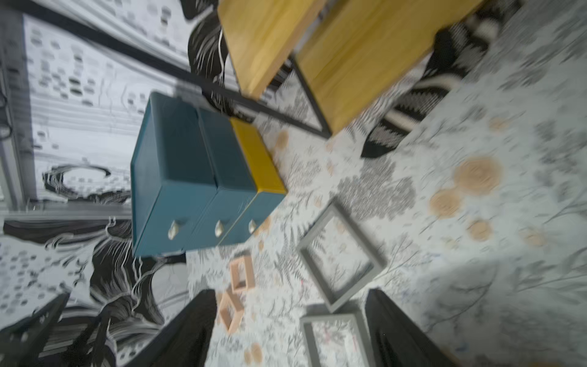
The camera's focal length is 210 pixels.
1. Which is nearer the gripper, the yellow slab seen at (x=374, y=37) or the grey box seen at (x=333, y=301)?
The grey box.
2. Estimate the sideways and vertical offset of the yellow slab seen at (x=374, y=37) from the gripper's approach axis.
122 mm right, 133 mm up.
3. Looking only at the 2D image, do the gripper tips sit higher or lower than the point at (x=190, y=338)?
Higher.
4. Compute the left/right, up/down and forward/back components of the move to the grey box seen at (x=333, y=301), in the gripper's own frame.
64 mm right, 206 mm down, 146 mm forward.
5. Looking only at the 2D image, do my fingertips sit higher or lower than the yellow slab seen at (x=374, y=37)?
Lower.
